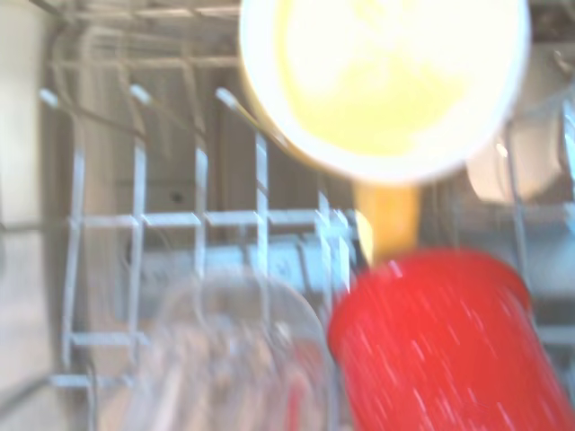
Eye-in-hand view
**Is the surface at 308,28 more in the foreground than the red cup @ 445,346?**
yes

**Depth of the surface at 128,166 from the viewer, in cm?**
38.7 centimetres

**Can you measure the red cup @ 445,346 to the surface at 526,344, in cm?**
3.2 centimetres

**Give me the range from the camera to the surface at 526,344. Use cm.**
20.3 centimetres

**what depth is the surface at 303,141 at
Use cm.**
16.8 centimetres

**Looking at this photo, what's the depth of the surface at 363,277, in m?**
0.236 metres

